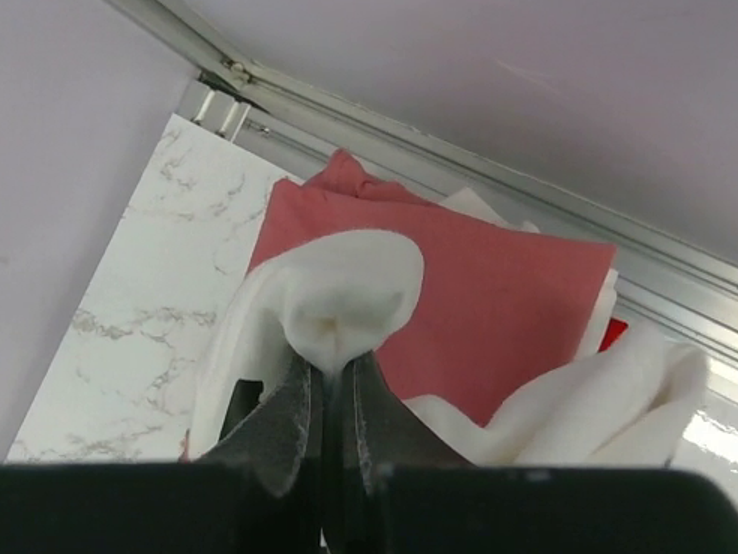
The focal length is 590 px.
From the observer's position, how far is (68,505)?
3.2 centimetres

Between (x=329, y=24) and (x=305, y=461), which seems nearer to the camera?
(x=305, y=461)

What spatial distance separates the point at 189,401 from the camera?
446mm

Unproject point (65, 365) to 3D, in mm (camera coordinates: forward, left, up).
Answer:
(496, 264, -77)

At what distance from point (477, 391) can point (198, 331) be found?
0.799ft

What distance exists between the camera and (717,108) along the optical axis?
0.604 ft

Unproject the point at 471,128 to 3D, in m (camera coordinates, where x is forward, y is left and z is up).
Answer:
(0.357, -0.062, 0.090)

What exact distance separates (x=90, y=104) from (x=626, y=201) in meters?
0.379

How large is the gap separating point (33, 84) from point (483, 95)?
0.306 metres

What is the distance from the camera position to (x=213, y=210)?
1.509 ft

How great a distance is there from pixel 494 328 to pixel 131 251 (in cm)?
32.7

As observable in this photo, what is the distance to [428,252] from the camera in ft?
1.050

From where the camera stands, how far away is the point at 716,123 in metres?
0.194

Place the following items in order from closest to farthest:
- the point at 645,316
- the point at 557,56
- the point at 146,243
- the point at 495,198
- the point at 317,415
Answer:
the point at 317,415 → the point at 557,56 → the point at 645,316 → the point at 495,198 → the point at 146,243

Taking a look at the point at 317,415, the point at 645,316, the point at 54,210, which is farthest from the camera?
the point at 54,210

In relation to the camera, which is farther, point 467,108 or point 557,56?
point 467,108

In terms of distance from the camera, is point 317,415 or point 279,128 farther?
point 279,128

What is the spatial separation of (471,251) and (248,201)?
209 mm

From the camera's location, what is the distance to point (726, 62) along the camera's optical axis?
0.158 metres

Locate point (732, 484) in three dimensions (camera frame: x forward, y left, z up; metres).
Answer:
(0.318, -0.193, -0.110)

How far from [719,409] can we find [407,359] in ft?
0.566

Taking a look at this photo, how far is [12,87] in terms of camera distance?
1.237 ft

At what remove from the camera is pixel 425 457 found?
3.13 inches
